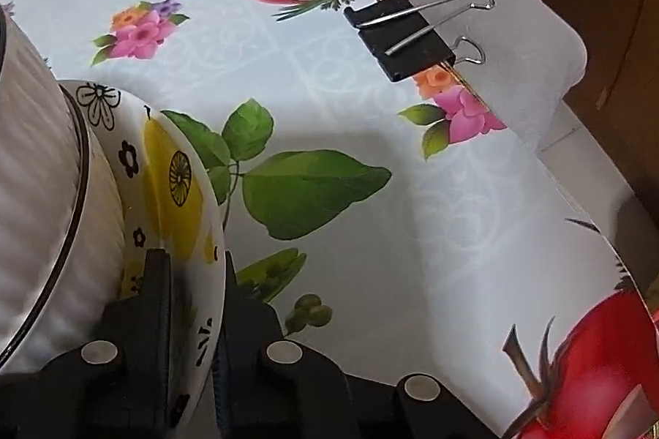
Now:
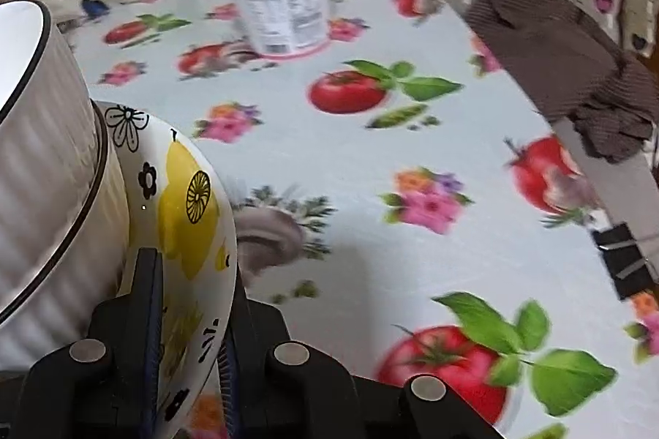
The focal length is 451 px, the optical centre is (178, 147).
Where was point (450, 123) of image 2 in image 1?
out of view
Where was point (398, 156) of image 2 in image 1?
[123, 0]
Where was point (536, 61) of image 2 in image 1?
out of view
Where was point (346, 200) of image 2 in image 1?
[63, 55]
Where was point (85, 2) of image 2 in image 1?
out of view
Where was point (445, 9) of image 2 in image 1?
out of view
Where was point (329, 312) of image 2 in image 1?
hidden
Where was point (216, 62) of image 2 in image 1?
out of view
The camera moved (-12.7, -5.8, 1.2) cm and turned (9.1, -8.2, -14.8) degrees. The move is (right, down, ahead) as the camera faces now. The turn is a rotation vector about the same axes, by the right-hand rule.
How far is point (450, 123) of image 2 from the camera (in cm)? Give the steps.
Match in image 1: out of view, so can't triangulate
Depth by eye ≈ 28.9 cm
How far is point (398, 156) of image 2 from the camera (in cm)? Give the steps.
Match in image 1: (123, 0)
Lens distortion: too large to triangulate
Depth by eye ≈ 28.2 cm
